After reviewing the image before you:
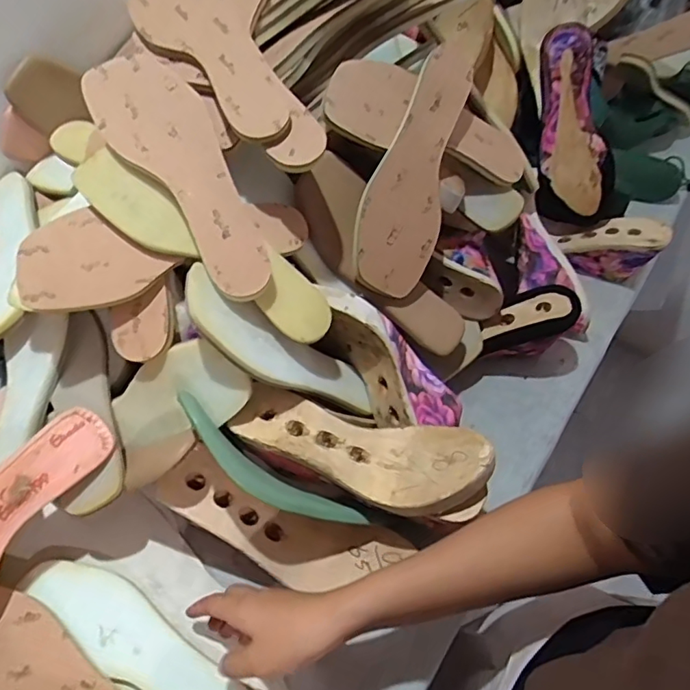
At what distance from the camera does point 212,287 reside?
455 millimetres

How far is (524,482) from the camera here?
587mm

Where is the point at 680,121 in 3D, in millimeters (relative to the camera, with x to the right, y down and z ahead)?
(553, -369, 904)

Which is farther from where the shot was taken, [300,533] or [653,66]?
[653,66]

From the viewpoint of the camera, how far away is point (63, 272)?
1.496 feet

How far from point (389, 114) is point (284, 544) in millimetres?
416

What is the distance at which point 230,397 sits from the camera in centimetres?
48.0

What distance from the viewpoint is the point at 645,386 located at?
1475 mm

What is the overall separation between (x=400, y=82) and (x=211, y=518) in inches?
17.40

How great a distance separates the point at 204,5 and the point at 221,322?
30.0 cm

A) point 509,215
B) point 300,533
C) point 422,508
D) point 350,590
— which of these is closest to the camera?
point 350,590

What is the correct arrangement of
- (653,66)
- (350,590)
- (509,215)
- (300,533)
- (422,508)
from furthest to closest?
(653,66)
(509,215)
(300,533)
(422,508)
(350,590)

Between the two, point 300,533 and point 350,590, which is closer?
point 350,590

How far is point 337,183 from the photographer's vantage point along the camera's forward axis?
0.535m

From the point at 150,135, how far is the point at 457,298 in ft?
1.157

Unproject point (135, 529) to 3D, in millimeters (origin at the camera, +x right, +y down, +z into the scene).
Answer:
(-203, 179, 531)

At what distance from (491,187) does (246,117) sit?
281 mm

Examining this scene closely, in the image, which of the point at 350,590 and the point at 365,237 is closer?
the point at 350,590

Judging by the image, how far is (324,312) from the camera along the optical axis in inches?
19.58

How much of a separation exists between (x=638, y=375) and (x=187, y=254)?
1.357 meters

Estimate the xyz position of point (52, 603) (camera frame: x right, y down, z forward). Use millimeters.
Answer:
(-252, 222, 471)

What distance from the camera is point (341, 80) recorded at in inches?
19.85

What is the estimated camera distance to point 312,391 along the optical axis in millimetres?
512
